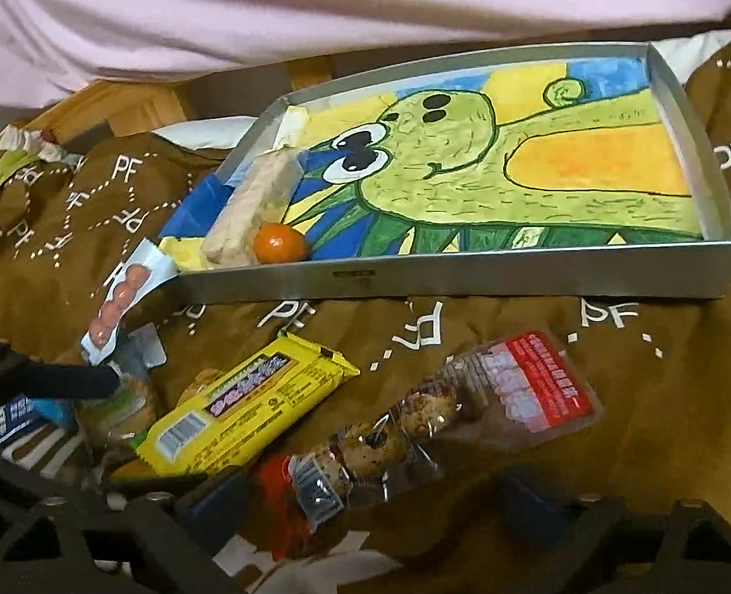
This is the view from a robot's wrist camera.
The point at (x=63, y=407) appears at a camera distance of 0.251 metres.
Measured from the camera, the closer of the orange ball located at (x=280, y=245) and the point at (x=230, y=424) is the point at (x=230, y=424).
The yellow bar located at (x=248, y=411) and the point at (x=480, y=174) differ in depth, and the closer of them is the yellow bar located at (x=248, y=411).
The distance between the lens and the metal tray located at (x=495, y=288) is 0.221 metres.
The scene depth at the beige bar located at (x=248, y=209) is 0.316 metres.
The straight-line distance between the metal tray located at (x=495, y=288) and the point at (x=421, y=259) is 0.038 metres.
